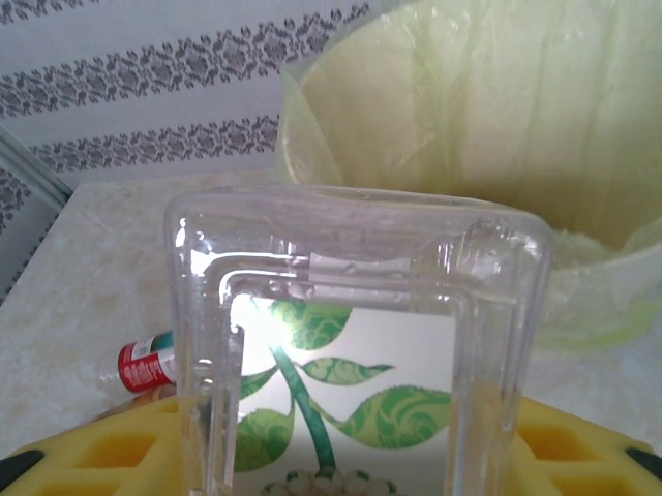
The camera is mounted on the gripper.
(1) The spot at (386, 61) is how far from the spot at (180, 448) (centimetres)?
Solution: Best guess: 33.9 cm.
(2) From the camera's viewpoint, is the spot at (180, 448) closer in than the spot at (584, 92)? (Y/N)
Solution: Y
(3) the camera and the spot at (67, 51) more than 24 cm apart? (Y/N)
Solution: Y
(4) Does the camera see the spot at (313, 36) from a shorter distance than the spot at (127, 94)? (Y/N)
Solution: Y
